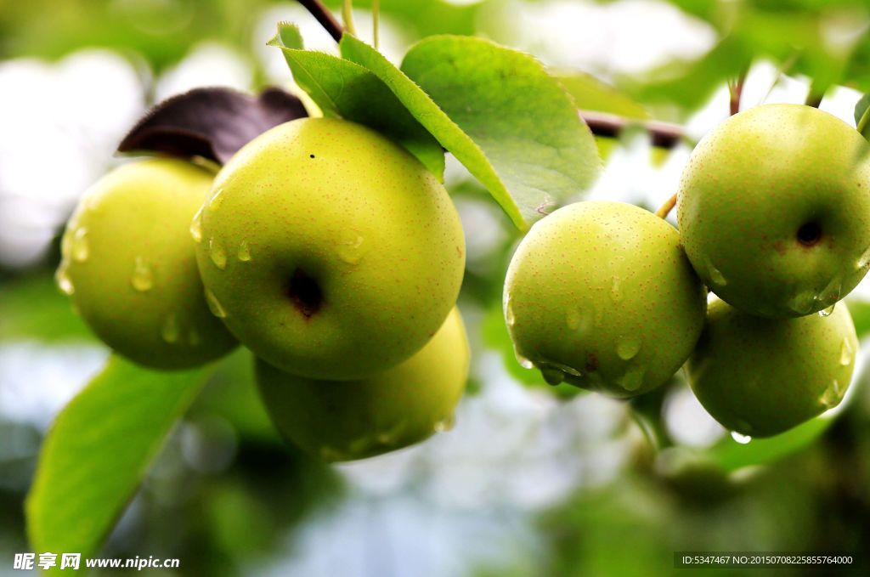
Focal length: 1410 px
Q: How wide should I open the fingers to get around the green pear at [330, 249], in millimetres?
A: 71 millimetres
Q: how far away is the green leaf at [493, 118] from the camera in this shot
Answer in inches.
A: 15.1 inches
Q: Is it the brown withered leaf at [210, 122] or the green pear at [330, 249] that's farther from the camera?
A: the brown withered leaf
